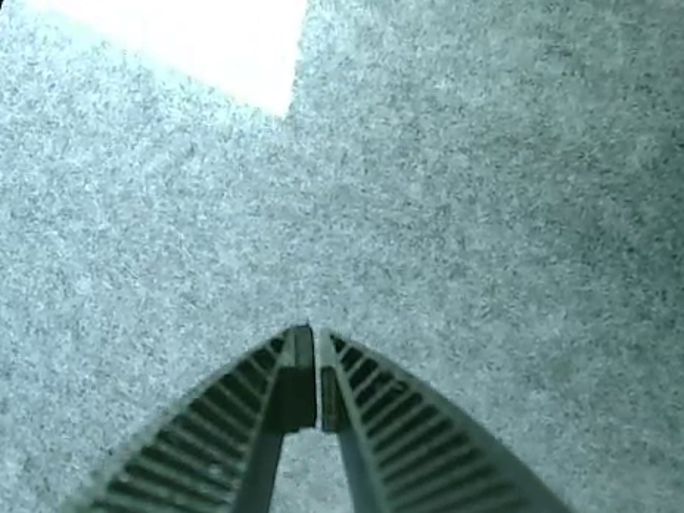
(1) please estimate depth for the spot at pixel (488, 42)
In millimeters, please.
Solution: Looks like 249 mm.
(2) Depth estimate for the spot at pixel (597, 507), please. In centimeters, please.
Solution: 24.6 cm.
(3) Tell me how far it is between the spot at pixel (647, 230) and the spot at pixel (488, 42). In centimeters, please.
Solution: About 9.0 cm apart.
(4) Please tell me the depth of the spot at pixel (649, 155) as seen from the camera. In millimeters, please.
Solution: I'd say 241 mm.
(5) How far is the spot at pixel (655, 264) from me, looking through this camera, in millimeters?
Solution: It's 242 mm away.
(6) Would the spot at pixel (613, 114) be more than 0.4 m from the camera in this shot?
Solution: No
